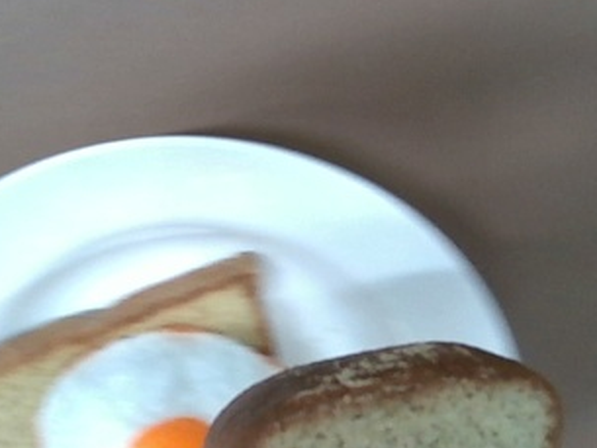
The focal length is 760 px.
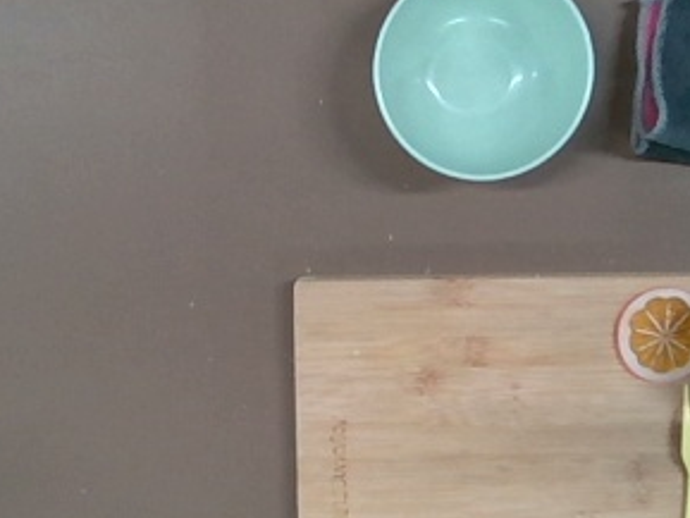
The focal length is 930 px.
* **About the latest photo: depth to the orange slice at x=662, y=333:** 0.560m
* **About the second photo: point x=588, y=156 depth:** 0.565m
